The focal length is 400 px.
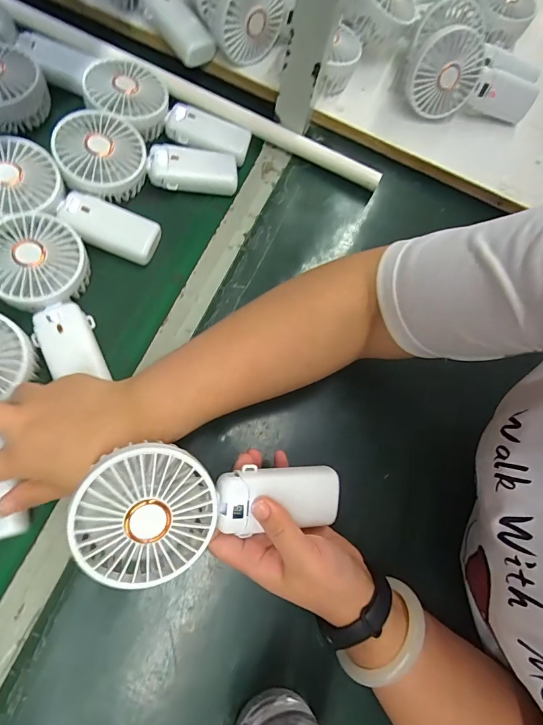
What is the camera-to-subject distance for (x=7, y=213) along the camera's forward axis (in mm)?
373

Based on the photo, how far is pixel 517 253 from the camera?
23.9cm

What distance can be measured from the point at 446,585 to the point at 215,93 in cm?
55.8

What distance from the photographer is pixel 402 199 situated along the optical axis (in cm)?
49.4

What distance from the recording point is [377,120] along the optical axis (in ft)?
1.685

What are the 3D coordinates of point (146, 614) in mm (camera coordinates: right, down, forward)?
(-99, 199, 304)

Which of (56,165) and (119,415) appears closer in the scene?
(119,415)

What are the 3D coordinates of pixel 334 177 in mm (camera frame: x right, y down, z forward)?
(76, -223, 490)

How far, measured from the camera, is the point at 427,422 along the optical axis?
14.57 inches

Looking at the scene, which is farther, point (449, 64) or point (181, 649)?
point (449, 64)

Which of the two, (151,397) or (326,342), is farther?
(326,342)

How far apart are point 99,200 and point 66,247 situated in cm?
6.4

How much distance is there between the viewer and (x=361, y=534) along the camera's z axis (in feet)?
1.178

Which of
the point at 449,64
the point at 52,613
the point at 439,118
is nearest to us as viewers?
the point at 52,613

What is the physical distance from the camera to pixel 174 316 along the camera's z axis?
0.398 m

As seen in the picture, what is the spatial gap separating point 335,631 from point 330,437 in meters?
0.161

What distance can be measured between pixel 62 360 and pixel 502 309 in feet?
1.121

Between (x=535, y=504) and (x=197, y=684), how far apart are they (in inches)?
10.94

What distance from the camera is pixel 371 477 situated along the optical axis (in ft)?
1.221

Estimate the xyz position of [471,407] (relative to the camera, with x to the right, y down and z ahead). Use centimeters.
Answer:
(18.2, 4.1, 35.7)

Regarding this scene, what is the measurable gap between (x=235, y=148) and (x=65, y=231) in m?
0.213

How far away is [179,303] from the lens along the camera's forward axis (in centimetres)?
40.6

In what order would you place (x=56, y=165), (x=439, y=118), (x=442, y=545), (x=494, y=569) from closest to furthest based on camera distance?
(x=494, y=569), (x=442, y=545), (x=56, y=165), (x=439, y=118)
